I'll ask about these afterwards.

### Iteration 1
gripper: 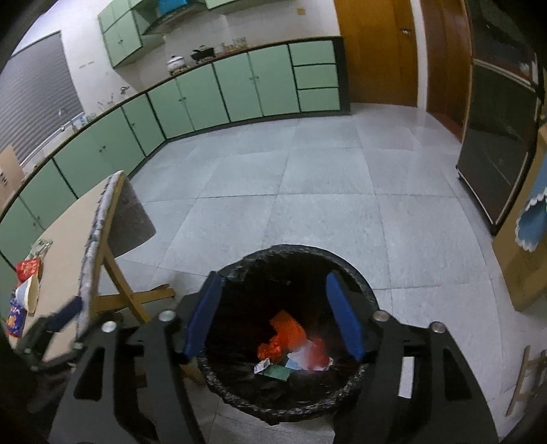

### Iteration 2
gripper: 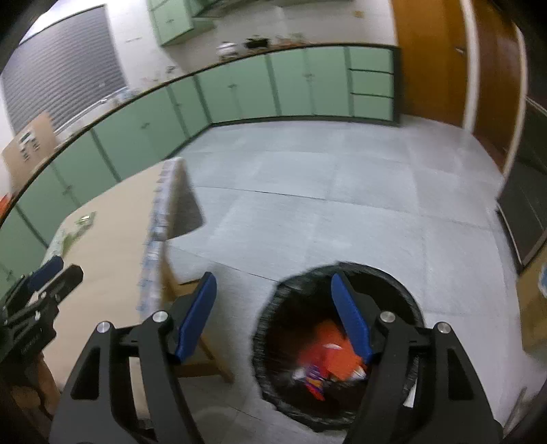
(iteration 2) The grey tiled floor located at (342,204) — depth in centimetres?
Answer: 97 cm, roughly.
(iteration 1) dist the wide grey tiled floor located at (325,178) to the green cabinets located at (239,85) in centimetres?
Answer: My estimate is 131 cm.
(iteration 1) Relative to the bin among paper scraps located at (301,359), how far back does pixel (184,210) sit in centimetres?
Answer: By about 66 cm.
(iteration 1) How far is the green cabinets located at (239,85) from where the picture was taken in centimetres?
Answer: Estimated at 161 cm.
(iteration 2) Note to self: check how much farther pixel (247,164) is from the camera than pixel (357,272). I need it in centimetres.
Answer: That's about 102 cm.
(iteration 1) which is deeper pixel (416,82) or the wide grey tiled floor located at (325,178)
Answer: Pixel (416,82), I'd say.
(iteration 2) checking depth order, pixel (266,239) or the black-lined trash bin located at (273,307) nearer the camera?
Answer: The black-lined trash bin located at (273,307), it seems.
